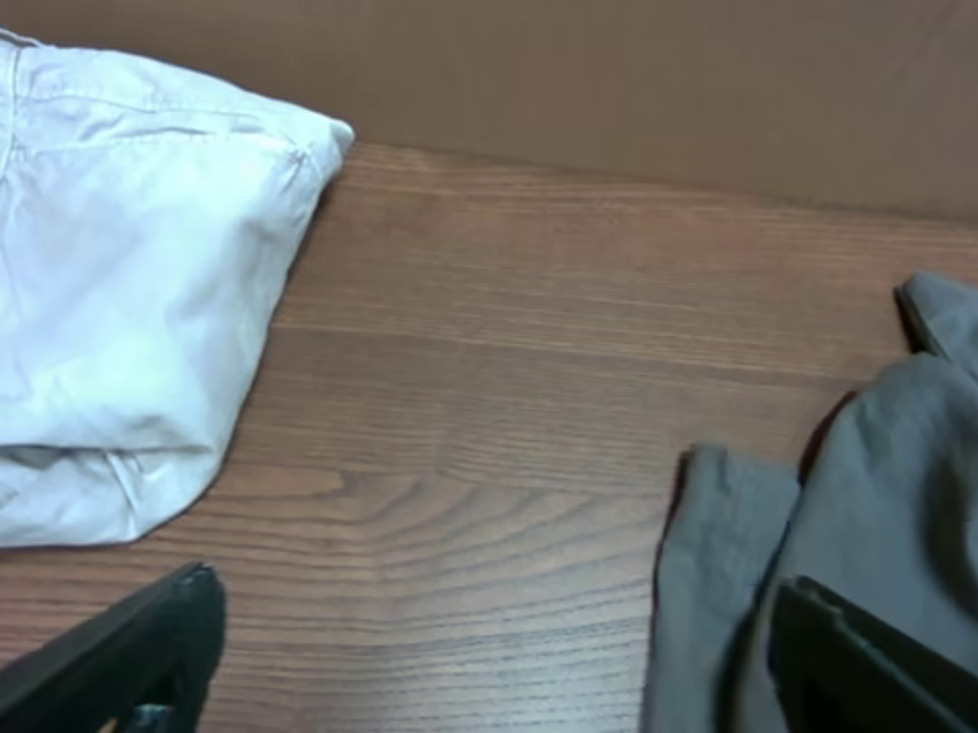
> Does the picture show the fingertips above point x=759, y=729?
yep
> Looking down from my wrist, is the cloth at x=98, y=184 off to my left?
yep
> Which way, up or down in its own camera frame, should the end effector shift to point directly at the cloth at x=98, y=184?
up
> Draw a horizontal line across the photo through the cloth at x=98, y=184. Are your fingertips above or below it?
below
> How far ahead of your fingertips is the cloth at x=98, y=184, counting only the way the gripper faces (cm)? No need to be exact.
around 26 centimetres
